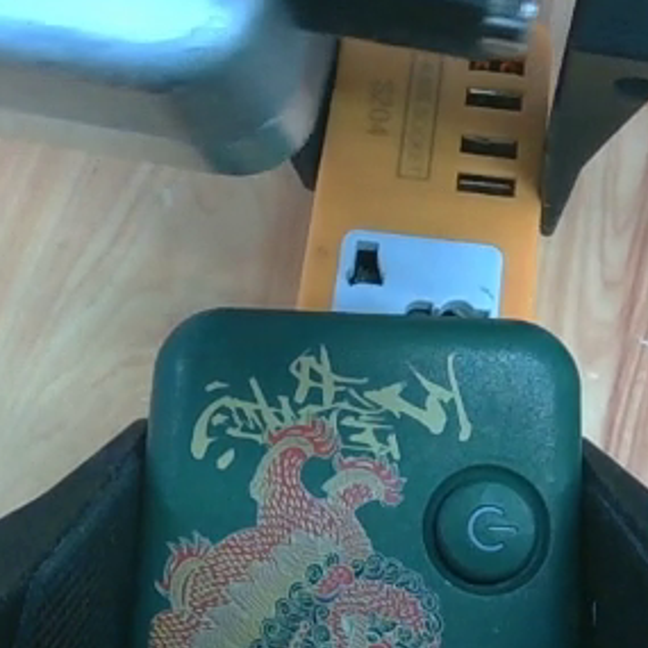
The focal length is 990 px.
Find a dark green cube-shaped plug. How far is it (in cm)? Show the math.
Position in the image: (358, 617)
Endpoints: (141, 531), (575, 546)
Span in pixels = sqrt((575 - 141)^2 + (546 - 531)^2) = 434 px
Real span: about 5.1 cm
Distance from the camera = focal length * real span / span in pixels = 990 * 5.1 / 434 = 11.6 cm
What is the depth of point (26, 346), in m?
0.228
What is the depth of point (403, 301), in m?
0.203
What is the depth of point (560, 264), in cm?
24.2
